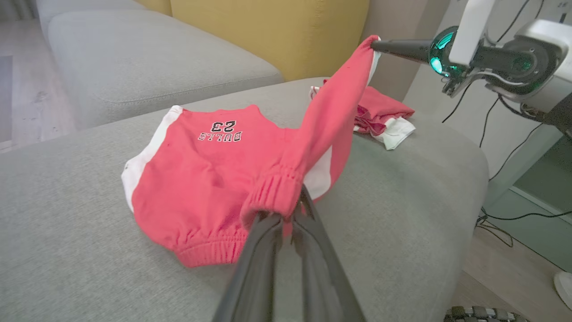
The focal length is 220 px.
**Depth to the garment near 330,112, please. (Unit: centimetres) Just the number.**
14.7

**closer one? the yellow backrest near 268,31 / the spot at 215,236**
spot at 215,236

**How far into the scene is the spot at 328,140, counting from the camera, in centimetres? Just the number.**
12.9

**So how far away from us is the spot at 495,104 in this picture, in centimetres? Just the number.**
84.5

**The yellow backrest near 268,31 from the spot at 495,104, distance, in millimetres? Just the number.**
943

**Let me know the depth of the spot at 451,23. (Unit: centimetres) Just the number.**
83.4

